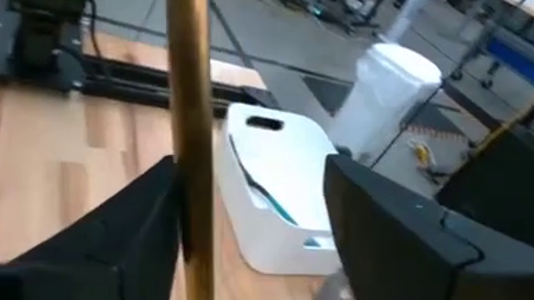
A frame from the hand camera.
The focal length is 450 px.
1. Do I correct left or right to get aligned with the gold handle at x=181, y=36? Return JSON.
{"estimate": "left"}
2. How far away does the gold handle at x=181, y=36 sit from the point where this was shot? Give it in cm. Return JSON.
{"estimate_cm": 8.4}
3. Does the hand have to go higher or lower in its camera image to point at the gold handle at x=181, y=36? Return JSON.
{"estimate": "up"}
